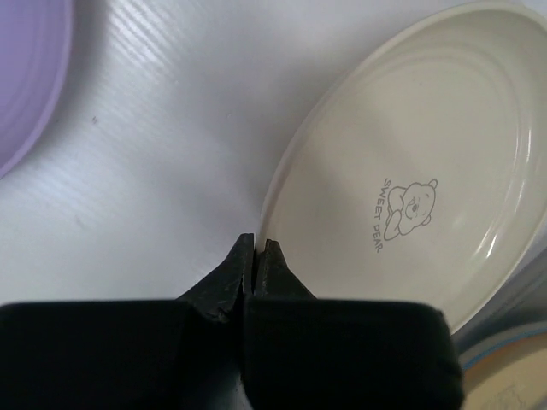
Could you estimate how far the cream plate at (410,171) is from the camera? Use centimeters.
18.1 cm

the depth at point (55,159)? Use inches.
6.6 in

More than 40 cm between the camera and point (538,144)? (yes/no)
no

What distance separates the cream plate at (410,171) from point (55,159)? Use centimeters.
18.4 cm

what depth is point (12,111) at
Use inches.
5.8 in

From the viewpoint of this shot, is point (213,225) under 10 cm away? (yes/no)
no

